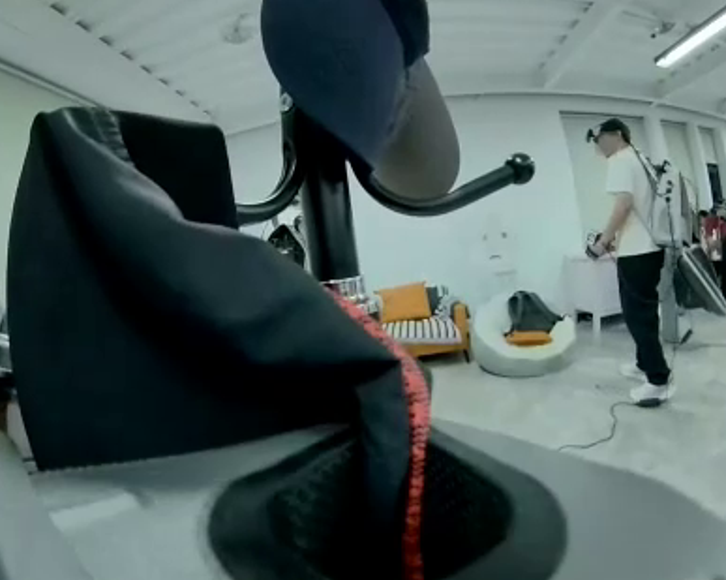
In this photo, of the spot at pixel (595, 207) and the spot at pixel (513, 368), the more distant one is the spot at pixel (595, 207).
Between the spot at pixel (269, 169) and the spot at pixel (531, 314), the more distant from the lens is the spot at pixel (269, 169).
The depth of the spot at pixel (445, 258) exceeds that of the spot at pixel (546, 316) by 0.64 m.
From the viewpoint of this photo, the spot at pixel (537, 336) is 2.00 m away.
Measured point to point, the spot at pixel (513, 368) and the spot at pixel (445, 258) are 1.28 m apart.
